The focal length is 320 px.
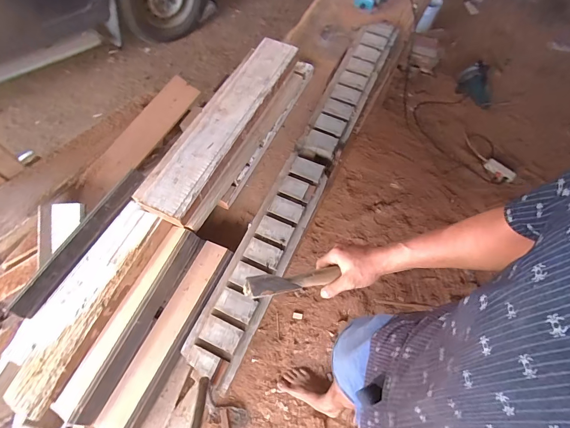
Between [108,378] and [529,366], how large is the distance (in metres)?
0.733

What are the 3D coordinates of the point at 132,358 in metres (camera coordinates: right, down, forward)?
(-0.329, 0.312, 0.691)

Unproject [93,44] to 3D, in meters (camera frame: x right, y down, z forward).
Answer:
(-1.230, -1.087, 2.056)

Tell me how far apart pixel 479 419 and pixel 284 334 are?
3.845ft

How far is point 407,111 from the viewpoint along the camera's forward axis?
6.223 ft

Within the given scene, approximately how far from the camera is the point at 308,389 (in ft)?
4.056

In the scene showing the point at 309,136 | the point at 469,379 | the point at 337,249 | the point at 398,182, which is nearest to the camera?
the point at 469,379

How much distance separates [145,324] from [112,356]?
8.5 cm

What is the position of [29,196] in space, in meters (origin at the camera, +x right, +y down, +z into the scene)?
(-0.754, -0.051, 0.947)

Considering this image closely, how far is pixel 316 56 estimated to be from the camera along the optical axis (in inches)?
46.47

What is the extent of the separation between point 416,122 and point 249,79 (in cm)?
135.7

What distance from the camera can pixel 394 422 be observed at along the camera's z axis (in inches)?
14.24

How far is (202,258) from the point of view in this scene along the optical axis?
778 millimetres

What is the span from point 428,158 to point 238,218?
4.288ft

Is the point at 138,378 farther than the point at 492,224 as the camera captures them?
Yes

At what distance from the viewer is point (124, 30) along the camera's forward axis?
2.091 metres

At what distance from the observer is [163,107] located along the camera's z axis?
1.074 meters

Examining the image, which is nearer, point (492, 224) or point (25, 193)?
point (492, 224)

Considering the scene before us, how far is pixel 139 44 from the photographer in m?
2.201

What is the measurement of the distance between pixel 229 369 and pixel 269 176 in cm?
53.3

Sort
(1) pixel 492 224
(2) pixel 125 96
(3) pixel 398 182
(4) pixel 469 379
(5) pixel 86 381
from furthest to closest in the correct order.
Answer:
(2) pixel 125 96 → (3) pixel 398 182 → (5) pixel 86 381 → (1) pixel 492 224 → (4) pixel 469 379

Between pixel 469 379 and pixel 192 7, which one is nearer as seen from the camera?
pixel 469 379

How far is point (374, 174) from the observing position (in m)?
1.714
